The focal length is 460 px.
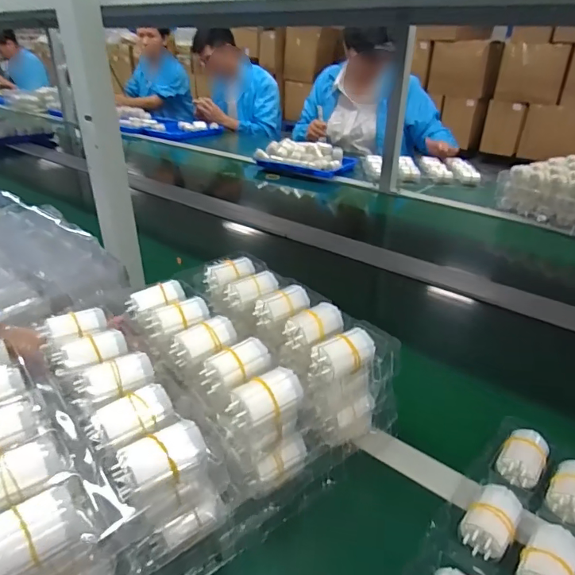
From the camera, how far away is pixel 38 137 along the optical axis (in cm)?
169.5

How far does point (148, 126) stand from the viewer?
75.25 inches

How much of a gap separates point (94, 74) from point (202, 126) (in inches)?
56.82

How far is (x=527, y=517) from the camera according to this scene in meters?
0.421

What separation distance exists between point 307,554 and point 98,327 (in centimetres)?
31.2

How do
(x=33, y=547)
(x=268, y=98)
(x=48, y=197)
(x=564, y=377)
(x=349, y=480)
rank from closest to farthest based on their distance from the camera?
(x=33, y=547), (x=349, y=480), (x=564, y=377), (x=48, y=197), (x=268, y=98)

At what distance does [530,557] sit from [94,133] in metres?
0.678

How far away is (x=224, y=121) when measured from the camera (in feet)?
6.604

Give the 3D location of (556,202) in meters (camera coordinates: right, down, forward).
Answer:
(0.634, -0.199, 1.073)

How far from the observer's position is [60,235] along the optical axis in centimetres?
67.6

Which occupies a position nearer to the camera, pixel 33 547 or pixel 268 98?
pixel 33 547

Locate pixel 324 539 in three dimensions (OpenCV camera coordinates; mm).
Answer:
(37, 255, 461)

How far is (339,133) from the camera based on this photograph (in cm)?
173.4

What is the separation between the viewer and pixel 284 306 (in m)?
0.494

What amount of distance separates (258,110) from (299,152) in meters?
0.705

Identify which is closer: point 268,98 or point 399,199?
point 399,199

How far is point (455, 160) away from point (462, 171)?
111mm

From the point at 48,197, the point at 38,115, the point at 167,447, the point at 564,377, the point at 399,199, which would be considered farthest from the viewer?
the point at 38,115

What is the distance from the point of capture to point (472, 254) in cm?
125.9

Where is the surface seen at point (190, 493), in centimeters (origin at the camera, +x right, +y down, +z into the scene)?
(-7.7, 16.3, 36.0)

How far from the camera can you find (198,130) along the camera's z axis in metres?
1.942

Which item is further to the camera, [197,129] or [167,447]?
[197,129]

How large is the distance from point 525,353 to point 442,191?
521 mm
